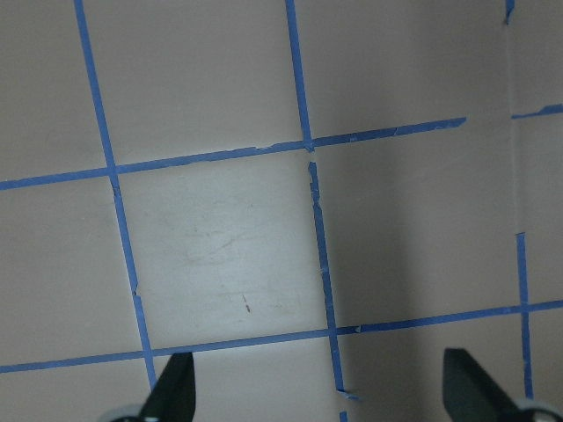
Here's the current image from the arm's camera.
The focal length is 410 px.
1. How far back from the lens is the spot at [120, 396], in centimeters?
About 54.0 centimeters
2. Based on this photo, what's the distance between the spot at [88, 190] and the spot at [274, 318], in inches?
About 11.0 inches
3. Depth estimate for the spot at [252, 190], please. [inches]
About 19.4 inches
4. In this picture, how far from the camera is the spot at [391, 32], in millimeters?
About 462 millimeters
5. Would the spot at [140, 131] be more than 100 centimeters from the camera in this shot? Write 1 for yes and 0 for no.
0
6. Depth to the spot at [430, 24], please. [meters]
About 0.459 meters
